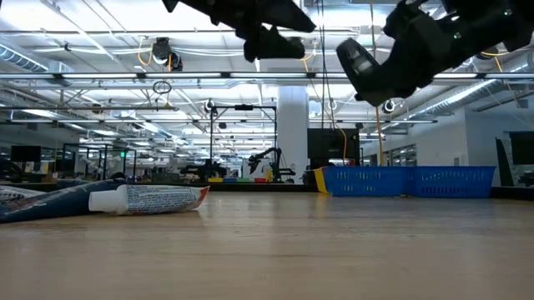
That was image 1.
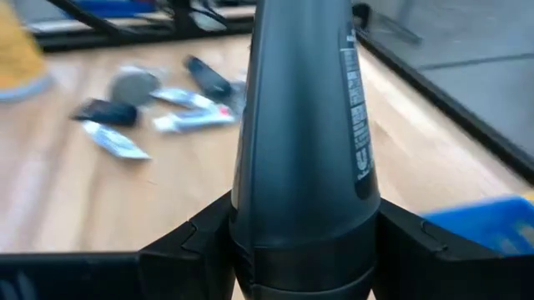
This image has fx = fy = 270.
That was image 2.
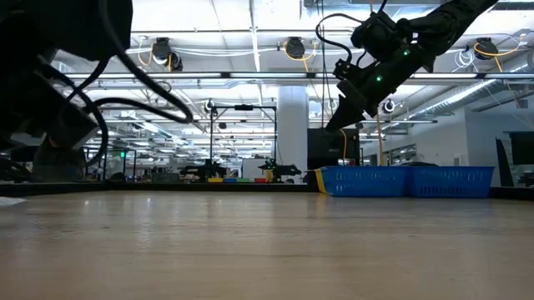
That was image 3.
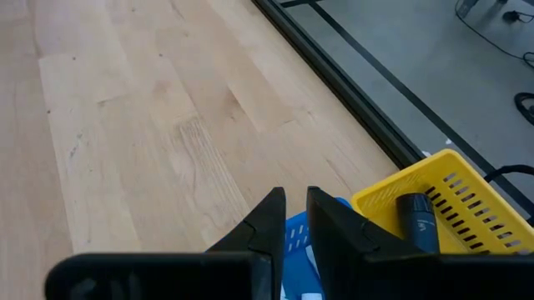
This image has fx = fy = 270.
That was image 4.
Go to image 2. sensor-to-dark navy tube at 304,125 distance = 7 cm
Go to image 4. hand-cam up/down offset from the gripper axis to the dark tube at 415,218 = down by 7 cm
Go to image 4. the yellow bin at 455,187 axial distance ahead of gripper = 11 cm
